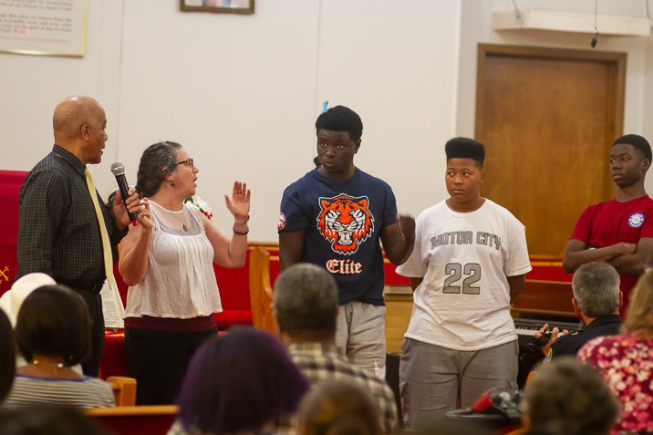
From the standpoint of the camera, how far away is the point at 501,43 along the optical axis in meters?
13.5

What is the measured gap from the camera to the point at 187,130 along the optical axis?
11765 millimetres

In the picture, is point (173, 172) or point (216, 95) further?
point (216, 95)

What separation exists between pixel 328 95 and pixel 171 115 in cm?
143

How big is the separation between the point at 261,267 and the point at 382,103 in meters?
3.53

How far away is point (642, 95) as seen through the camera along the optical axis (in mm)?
13957

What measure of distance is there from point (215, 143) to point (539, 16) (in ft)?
11.0

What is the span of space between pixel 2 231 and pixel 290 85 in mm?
5156

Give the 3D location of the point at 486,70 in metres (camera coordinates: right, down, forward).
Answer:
(1.59, -1.46, 13.62)

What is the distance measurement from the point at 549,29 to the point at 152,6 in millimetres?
3869

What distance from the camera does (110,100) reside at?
11.5m

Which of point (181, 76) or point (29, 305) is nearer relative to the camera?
point (29, 305)

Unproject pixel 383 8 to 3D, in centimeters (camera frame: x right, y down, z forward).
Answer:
(51, -186, 1218)

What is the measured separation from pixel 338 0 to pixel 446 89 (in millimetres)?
1263

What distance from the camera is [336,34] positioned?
12.1 meters

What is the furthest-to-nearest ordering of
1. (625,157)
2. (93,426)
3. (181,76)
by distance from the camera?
(181,76)
(625,157)
(93,426)

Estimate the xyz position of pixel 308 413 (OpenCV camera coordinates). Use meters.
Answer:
(-0.03, 0.36, 2.52)

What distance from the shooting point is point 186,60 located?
11734mm

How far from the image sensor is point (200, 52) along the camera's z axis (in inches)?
464

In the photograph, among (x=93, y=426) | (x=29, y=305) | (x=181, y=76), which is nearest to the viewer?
(x=93, y=426)

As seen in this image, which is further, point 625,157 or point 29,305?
point 625,157

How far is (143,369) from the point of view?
621cm

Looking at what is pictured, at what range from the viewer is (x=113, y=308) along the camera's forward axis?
311 inches
